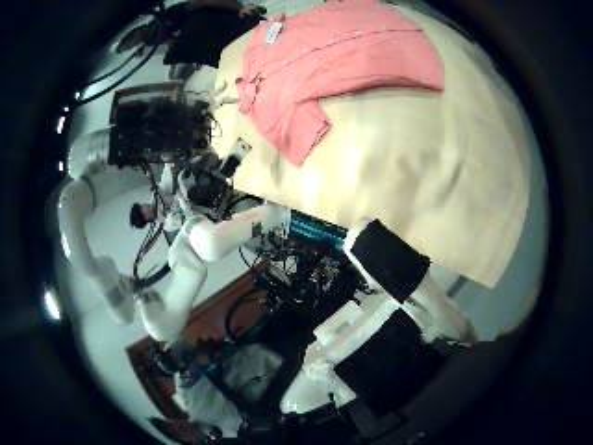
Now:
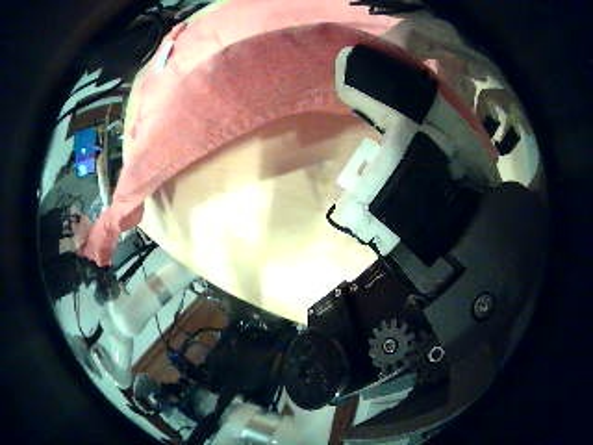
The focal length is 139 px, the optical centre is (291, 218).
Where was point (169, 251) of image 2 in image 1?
[265, 194]
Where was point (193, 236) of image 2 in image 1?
[310, 168]
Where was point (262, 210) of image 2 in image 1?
[378, 140]
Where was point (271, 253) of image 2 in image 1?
[380, 169]
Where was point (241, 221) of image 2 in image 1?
[362, 148]
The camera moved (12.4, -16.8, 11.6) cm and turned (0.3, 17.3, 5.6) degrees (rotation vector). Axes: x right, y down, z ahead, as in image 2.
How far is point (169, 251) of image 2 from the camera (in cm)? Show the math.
In image 1: (265, 194)
Lens distortion: too large to triangulate
Depth by eye ~ 33.0 cm
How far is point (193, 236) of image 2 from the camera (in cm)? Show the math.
In image 1: (310, 168)
Lens distortion: too large to triangulate
Depth by eye ~ 24.4 cm
